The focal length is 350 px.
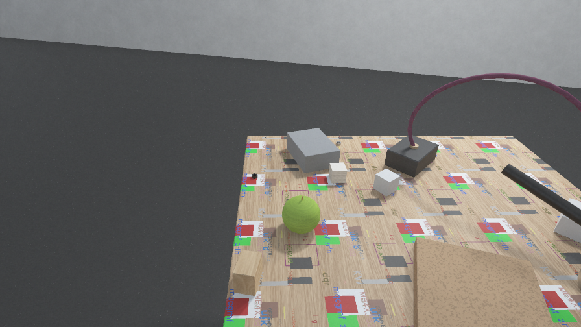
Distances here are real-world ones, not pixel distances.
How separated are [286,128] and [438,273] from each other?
186.3 centimetres

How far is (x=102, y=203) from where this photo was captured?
163.7 centimetres

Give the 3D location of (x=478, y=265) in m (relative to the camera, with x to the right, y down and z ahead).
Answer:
(0.306, 0.165, 0.564)

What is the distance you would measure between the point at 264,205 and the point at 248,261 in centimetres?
19.3

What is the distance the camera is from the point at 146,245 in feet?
4.654

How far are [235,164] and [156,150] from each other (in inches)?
19.83

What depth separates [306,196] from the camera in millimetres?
639

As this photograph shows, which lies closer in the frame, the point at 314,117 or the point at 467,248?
the point at 467,248

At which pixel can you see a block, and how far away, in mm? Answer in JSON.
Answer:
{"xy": [248, 272], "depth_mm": 511}

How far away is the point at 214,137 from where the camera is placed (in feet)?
7.254

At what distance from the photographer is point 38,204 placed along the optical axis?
1.617 m

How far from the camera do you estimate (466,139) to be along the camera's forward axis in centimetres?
98.2

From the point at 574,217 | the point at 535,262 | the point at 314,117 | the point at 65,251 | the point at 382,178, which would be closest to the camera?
the point at 574,217

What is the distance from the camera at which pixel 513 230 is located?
2.195ft

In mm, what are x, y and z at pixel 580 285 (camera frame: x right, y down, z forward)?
(467, 196, 559)

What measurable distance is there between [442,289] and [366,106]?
2313 millimetres

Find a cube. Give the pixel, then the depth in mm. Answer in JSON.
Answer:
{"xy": [337, 172], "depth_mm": 772}

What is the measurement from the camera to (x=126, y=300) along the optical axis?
1.200 m

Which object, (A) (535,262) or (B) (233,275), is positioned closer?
(B) (233,275)

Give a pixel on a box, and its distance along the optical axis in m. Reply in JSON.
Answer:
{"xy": [312, 150], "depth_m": 0.816}
